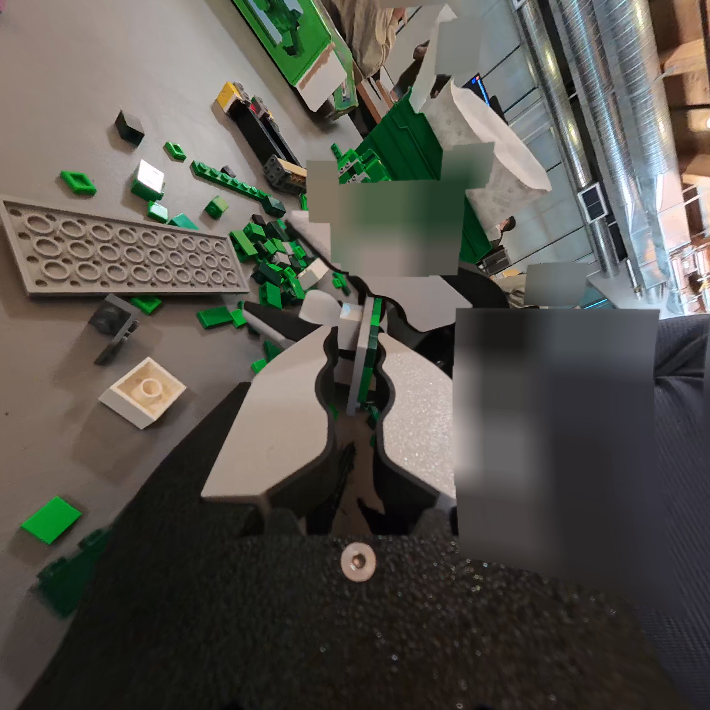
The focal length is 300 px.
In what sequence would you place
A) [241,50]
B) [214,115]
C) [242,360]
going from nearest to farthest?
[242,360], [214,115], [241,50]

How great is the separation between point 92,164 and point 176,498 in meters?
0.15

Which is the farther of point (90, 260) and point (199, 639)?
point (90, 260)

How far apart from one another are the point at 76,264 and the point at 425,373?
123 millimetres

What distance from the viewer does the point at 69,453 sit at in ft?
0.28

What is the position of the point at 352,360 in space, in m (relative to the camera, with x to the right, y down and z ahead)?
(-0.001, 0.003, 0.136)

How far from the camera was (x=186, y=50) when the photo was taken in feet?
0.76

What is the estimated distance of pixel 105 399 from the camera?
3.65 inches

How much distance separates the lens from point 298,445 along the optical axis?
0.07 meters

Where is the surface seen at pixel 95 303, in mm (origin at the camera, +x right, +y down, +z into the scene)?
(-92, -18, 106)

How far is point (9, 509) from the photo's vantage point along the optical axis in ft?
0.24

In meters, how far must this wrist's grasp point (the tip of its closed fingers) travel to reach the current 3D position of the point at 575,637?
0.12

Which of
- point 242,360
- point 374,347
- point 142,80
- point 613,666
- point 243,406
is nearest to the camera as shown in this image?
point 613,666

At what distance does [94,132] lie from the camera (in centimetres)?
13.5

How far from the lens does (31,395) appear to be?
0.08m

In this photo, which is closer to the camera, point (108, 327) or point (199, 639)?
point (199, 639)

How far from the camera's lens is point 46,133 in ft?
0.39

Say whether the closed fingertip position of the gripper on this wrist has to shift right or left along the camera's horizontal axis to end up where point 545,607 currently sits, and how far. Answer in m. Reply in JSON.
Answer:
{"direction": "right", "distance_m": 0.029}

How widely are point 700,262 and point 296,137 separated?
590.8 cm

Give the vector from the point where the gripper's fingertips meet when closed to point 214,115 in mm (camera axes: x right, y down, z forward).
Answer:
(-106, -171, 80)

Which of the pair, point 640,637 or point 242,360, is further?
point 242,360

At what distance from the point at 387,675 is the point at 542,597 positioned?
2.6 centimetres

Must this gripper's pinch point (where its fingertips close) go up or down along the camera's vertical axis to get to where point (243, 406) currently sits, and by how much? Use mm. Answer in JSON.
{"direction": "down", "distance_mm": 24}

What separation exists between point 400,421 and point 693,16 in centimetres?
549.1

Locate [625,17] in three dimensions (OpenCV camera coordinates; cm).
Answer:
(274.3, -342.0, 301.6)

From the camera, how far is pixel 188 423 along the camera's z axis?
11.4 cm

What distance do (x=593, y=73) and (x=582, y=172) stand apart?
61.66 inches
